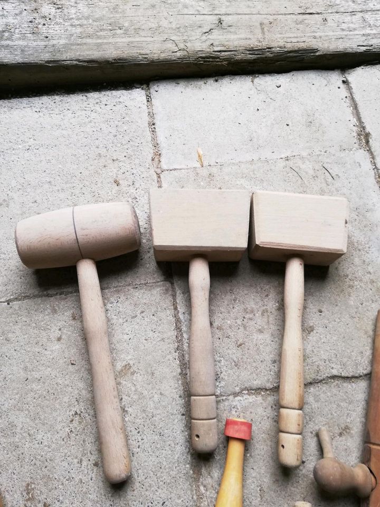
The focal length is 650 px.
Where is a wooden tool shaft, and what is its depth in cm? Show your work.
Location: (103, 376)
Edges: (84, 259), (117, 482)
Apparent size = √((117 - 84)² + (482 - 259)²) = 225 px
Actual size ≈ 24.2 cm
Depth = focal length × actual size / apparent size = 650 × 24.2 / 225 = 69.9 cm
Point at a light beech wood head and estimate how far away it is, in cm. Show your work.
Location: (78, 235)
Edges: (16, 244), (138, 224)
Apparent size = √((138 - 16)² + (244 - 224)²) = 124 px
Actual size ≈ 13.6 cm
Depth = focal length × actual size / apparent size = 650 × 13.6 / 124 = 71.3 cm
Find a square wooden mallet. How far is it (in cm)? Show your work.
Location: (295, 248)
Edges: (288, 466), (299, 195)
Apparent size = √((299 - 288)² + (466 - 195)²) = 271 px
Actual size ≈ 30.2 cm
Depth = focal length × actual size / apparent size = 650 × 30.2 / 271 = 72.4 cm
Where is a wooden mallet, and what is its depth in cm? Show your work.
Location: (83, 251)
Edges: (74, 206), (121, 481)
Apparent size = √((121 - 74)² + (481 - 206)²) = 279 px
Actual size ≈ 30.4 cm
Depth = focal length × actual size / apparent size = 650 × 30.4 / 279 = 70.8 cm
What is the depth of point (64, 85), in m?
0.844
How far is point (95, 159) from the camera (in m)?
0.810
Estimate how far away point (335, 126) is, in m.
0.849
